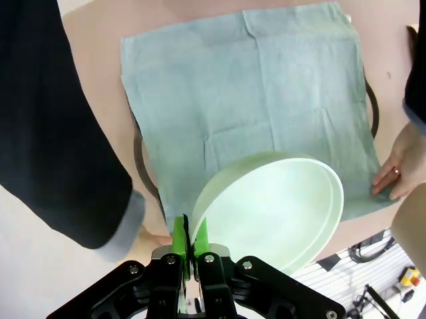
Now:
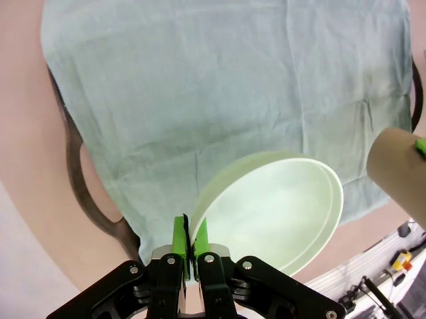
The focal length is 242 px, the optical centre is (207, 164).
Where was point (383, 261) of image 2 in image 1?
[391, 276]
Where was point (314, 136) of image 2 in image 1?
[282, 133]
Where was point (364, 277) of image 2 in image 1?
[367, 285]
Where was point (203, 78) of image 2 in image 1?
[205, 95]
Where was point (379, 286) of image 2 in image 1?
[386, 301]
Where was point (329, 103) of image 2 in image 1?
[292, 110]
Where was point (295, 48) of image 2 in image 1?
[263, 75]
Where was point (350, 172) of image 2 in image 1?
hidden
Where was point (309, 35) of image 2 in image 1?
[273, 65]
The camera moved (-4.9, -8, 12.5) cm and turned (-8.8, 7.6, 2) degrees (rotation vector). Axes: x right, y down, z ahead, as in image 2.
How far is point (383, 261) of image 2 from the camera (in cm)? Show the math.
In image 1: (391, 276)
Lens distortion: too large to triangulate
Estimated depth ~ 73.8 cm
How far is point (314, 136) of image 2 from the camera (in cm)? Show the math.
In image 1: (282, 133)
Lens distortion: too large to triangulate
Estimated depth ~ 24.5 cm
